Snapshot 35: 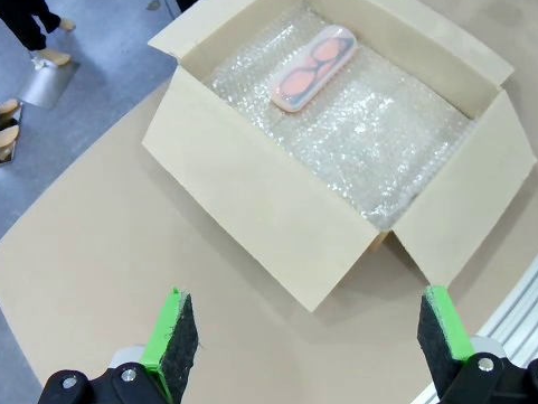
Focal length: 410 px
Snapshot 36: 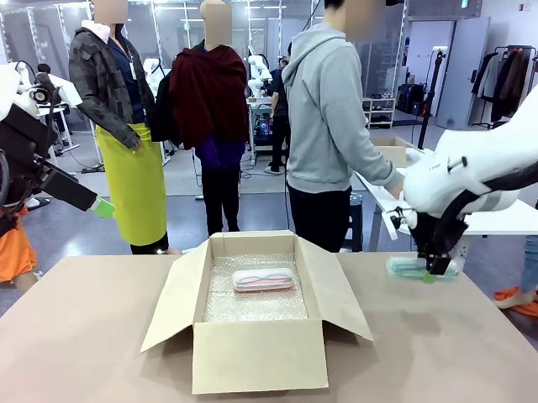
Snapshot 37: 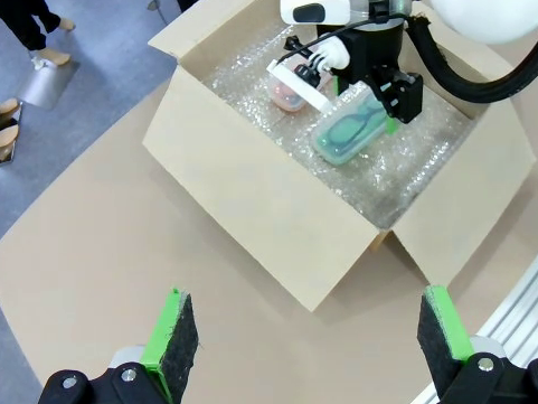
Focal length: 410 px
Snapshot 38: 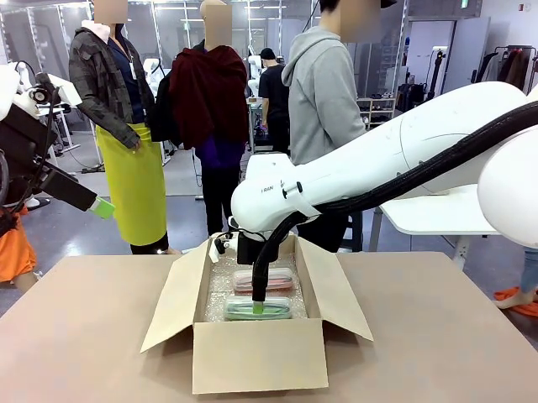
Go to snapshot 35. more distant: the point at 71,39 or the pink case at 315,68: the point at 71,39
